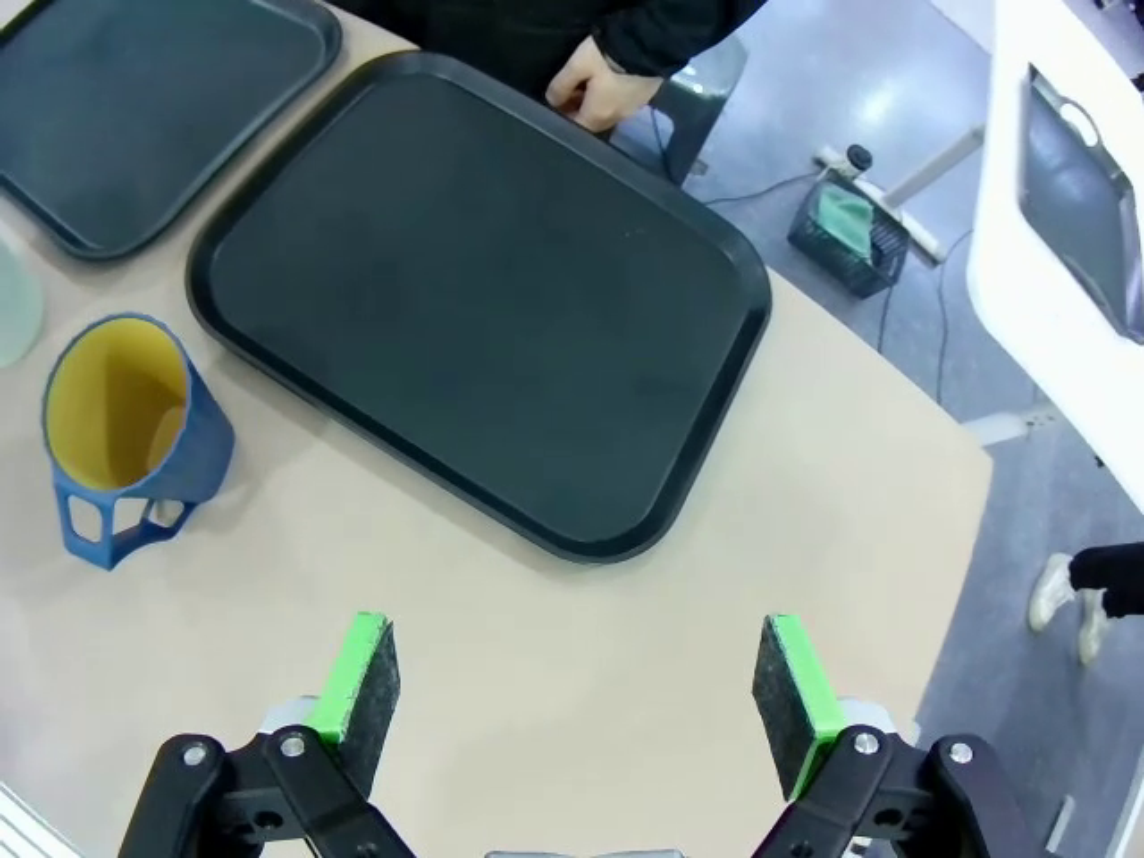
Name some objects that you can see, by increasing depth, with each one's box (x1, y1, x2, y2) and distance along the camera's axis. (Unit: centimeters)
- blue and yellow mug: [43, 315, 234, 568], 28.4 cm
- black plastic tray: [0, 0, 341, 259], 34.6 cm
- black plastic tray: [188, 54, 770, 561], 39.5 cm
- grey stool: [651, 34, 747, 184], 107.2 cm
- white shoe: [1028, 554, 1076, 633], 152.5 cm
- black plastic basket: [788, 173, 910, 299], 152.6 cm
- white shoe: [1078, 590, 1112, 667], 157.5 cm

